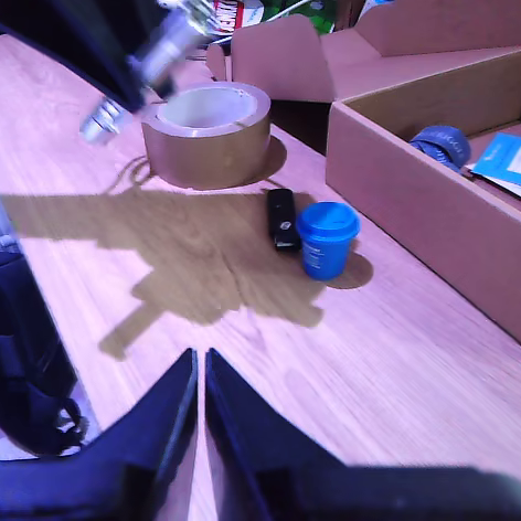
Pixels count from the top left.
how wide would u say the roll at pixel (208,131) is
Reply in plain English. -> The estimated width of the roll at pixel (208,131) is 4.1 inches.
